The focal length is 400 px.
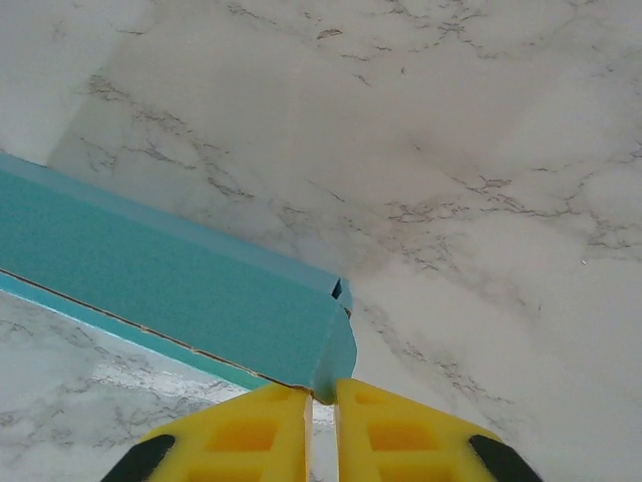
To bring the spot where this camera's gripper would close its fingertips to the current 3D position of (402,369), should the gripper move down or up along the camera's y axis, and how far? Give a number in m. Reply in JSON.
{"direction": "down", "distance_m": 0.037}

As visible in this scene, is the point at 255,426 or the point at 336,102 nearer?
the point at 255,426

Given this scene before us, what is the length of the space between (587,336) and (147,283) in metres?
0.237

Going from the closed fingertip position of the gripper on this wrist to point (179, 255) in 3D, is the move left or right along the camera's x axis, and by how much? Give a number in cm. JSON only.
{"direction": "left", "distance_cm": 3.9}

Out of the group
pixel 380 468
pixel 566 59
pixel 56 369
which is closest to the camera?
pixel 380 468

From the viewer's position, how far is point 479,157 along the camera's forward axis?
227 mm

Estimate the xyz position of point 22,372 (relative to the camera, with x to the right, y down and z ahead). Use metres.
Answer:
(-0.187, 0.080, 0.245)

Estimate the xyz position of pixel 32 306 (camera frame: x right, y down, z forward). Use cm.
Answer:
(-18.0, 3.9, 24.4)

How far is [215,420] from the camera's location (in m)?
0.070

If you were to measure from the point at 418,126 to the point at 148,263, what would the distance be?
178 millimetres

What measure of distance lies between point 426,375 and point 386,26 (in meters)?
0.205

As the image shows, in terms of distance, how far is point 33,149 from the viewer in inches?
9.58

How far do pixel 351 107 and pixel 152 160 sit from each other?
12.4 centimetres

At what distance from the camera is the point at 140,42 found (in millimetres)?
239

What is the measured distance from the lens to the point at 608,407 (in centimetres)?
22.4

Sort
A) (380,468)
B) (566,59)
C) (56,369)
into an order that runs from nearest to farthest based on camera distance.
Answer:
(380,468) < (566,59) < (56,369)

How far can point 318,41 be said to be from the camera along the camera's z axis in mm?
232

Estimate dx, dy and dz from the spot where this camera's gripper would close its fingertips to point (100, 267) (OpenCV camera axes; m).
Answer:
(-0.058, -0.030, 0.009)

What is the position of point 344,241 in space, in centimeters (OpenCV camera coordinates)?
(1.4, -0.2, 23.2)

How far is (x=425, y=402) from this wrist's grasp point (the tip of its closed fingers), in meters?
0.160

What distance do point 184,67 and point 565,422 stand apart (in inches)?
12.07

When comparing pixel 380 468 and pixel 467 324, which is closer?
pixel 380 468

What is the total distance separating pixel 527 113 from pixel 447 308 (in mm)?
121

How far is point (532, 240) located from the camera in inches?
8.88

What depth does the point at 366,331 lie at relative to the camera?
23.2cm

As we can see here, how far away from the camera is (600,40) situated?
222mm
